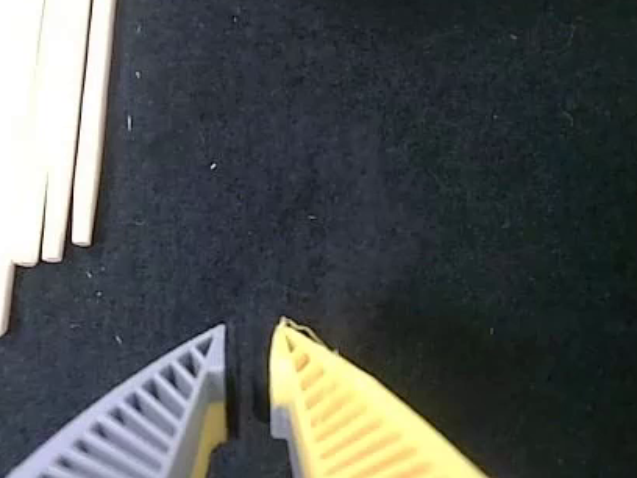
Query: Distance of the spot at pixel (372, 130) from the lens?
Result: 17.0 cm
Query: Estimate the distance between the camera and the spot at pixel (55, 222).
Result: 16.0 cm
Query: The spot at pixel (455, 153) is how far from the spot at pixel (55, 222)?
Result: 9.4 cm
Query: Quick one: depth of the spot at pixel (445, 394)?
Result: 15.4 cm
Query: Please tell me the depth of the spot at pixel (96, 395) as seen from the camera.
Result: 15.2 cm
Query: Estimate how far the spot at pixel (380, 331) lies from the spot at pixel (96, 395) in the physical scene.
Result: 6.3 cm
Query: Can you tell me whether the spot at pixel (380, 331) or the spot at pixel (433, 477) is closer to the camera?
Result: The spot at pixel (433, 477)
Query: Measure the straight-line distance from the spot at pixel (445, 394) to the spot at pixel (372, 130).
Result: 6.2 cm
